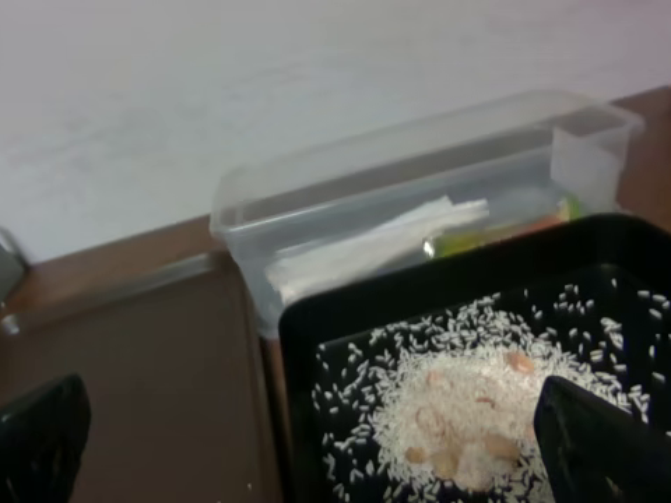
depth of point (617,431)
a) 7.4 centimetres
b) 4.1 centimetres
a
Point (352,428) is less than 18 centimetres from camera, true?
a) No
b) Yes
a
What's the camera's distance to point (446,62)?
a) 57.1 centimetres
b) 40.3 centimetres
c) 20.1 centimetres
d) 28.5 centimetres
a
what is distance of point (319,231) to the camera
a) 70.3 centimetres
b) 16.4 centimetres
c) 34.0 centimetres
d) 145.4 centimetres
c
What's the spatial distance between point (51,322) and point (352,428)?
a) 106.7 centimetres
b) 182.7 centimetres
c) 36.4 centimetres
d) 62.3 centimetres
c
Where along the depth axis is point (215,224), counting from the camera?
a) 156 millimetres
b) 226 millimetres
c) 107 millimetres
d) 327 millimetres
d
